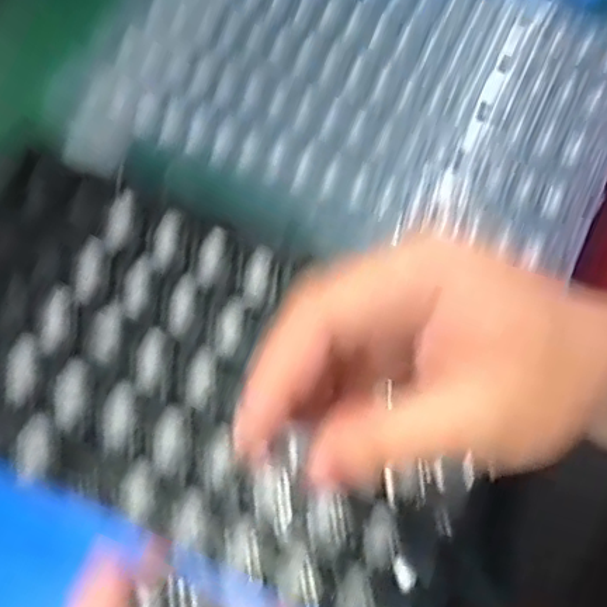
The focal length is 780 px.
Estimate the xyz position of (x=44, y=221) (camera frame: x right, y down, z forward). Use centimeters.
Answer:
(-16.6, -5.2, 51.5)

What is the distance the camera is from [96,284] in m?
0.488

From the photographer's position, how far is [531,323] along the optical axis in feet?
0.850

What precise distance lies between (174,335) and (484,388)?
26.9cm

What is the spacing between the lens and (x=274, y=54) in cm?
56.4

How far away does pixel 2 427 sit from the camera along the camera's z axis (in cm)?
45.0

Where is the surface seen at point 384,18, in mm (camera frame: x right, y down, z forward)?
(58, -201, 566)

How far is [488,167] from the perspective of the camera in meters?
0.522

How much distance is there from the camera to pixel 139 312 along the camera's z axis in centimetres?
48.2

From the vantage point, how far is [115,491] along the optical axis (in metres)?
0.436

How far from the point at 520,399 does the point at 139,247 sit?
12.34 inches

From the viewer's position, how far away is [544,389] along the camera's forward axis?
0.251 metres

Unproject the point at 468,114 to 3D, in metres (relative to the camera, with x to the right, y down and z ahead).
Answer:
(0.111, -0.126, 0.527)

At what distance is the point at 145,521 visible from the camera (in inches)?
16.85

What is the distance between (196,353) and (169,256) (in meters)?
0.068
